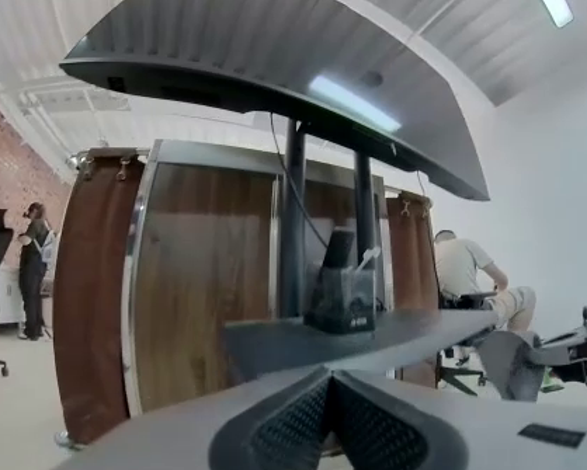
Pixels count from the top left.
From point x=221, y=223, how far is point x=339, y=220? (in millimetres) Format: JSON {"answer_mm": 362}
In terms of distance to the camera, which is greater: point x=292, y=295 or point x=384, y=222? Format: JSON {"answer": "point x=384, y=222"}
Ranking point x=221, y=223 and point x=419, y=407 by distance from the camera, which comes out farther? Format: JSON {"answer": "point x=221, y=223"}
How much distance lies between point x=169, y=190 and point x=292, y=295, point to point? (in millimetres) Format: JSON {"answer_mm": 485}
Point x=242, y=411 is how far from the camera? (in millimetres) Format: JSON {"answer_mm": 61}
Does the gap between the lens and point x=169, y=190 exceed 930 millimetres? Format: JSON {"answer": false}
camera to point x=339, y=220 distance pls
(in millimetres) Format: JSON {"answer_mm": 678}
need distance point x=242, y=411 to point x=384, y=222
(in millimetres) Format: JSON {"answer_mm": 720}
